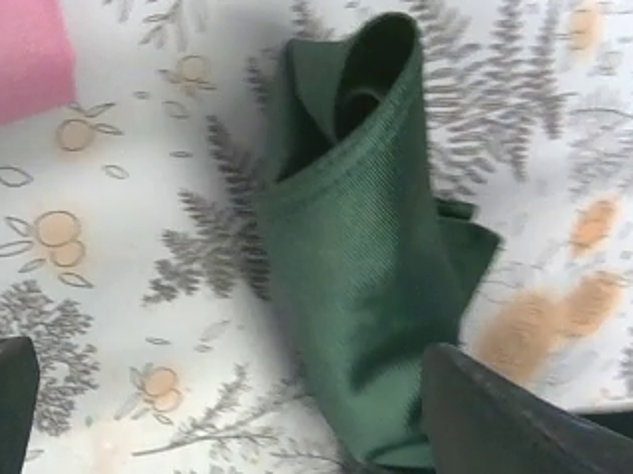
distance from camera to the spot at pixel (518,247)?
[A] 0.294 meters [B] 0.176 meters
A
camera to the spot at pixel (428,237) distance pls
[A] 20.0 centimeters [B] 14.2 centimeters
A
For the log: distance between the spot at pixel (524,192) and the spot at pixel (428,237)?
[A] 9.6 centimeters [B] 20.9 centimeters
A
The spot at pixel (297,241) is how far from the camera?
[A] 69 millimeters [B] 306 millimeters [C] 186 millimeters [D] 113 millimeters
C
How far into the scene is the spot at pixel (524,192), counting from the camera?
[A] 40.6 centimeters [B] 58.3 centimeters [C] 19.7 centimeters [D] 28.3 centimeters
D
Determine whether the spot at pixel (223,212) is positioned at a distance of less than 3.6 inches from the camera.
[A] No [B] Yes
A
